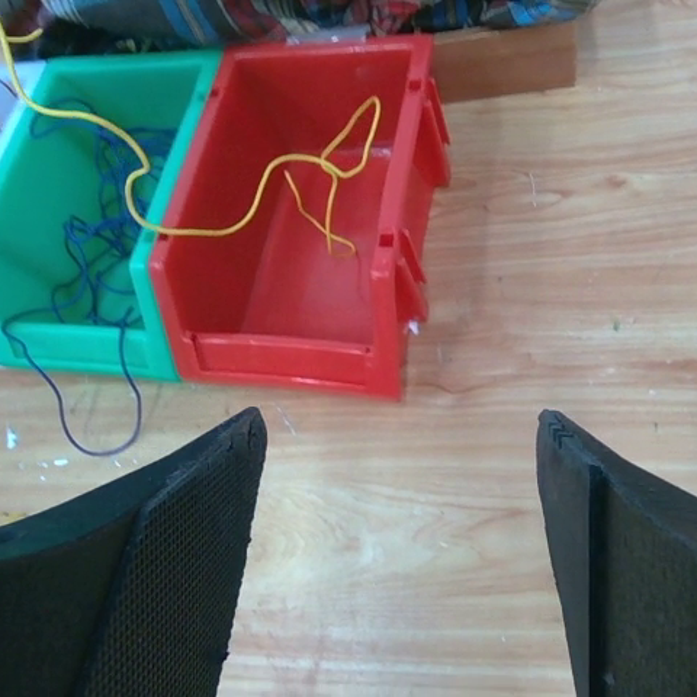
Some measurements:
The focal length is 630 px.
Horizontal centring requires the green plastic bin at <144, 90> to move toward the right.
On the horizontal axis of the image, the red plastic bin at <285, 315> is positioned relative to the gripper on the left.
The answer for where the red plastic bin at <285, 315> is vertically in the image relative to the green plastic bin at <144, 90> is down.
